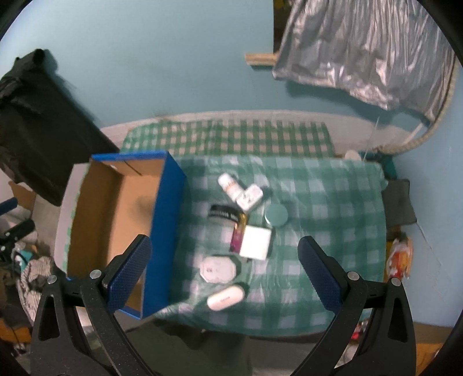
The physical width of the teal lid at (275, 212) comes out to 4.5 centimetres.
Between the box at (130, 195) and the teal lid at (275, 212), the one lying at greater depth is the box.
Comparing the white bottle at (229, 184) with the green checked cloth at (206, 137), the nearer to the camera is the white bottle.
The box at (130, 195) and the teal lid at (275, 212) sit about 33.3 centimetres from each other.
